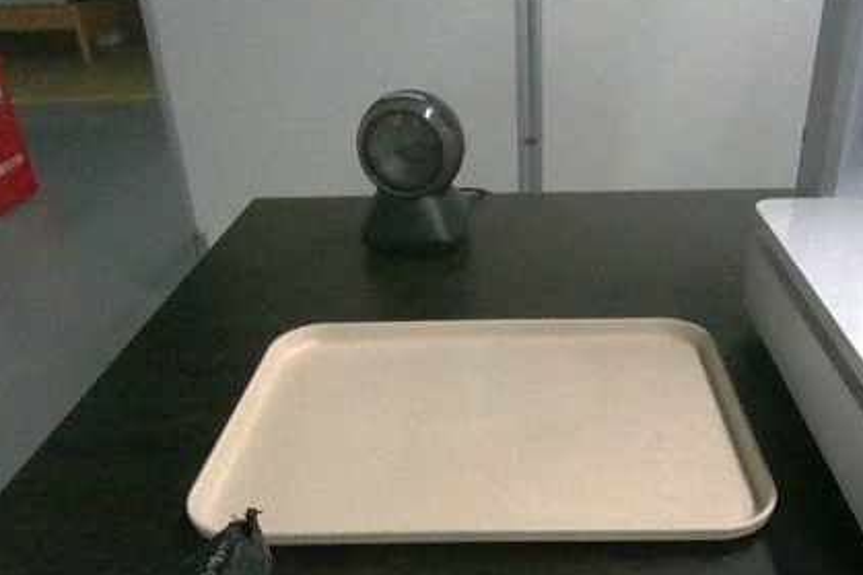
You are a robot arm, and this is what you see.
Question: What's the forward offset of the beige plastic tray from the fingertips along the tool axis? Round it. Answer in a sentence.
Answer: To be level with the beige plastic tray, the gripper must still advance 33 cm.

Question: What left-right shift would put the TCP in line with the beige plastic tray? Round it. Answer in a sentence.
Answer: The TCP must translate sideways to align with the beige plastic tray, by 7 cm left.

